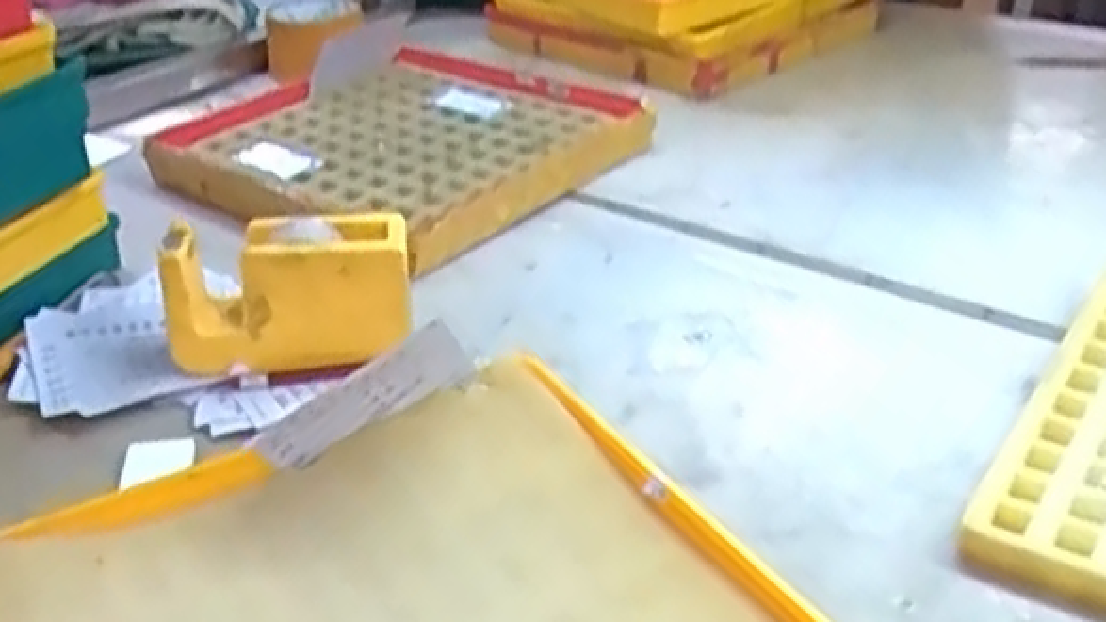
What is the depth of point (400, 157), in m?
0.88
